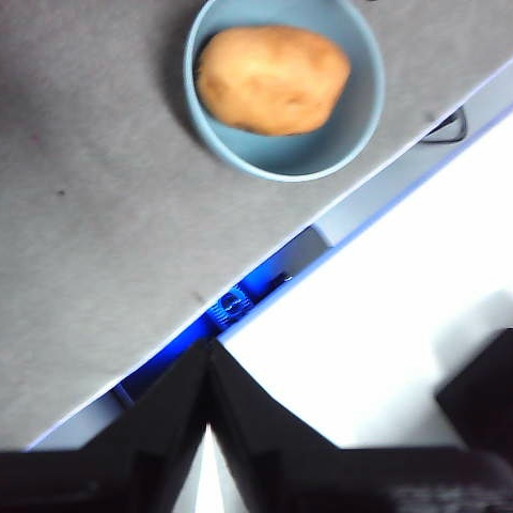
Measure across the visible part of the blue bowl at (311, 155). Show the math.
Physical size ≈ 11.8 cm
Edges: (186, 90), (384, 90)
Size in pixels = 384 − 186 = 198 px
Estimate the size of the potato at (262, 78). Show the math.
Physical size ≈ 8.7 cm
Edges: (198, 70), (342, 88)
Size in pixels = √((342 − 198)² + (88 − 70)²) = 145 px
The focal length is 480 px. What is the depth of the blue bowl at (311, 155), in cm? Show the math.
Depth = focal length × physical size ÷ size in pixels = 480 × 11.8 ÷ 198 = 28.6 cm
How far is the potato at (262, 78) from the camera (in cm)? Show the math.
Depth = focal length × physical size ÷ size in pixels = 480 × 8.7 ÷ 145 = 28.8 cm
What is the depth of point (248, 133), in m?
0.32
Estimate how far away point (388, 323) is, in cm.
33.7
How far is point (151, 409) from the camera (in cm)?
9.2
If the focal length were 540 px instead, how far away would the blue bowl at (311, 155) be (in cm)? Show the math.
Depth = focal length × physical size ÷ size in pixels = 540 × 11.8 ÷ 198 = 32.2 cm
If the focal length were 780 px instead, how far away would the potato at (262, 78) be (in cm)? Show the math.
Depth = focal length × physical size ÷ size in pixels = 780 × 8.7 ÷ 145 = 46.8 cm
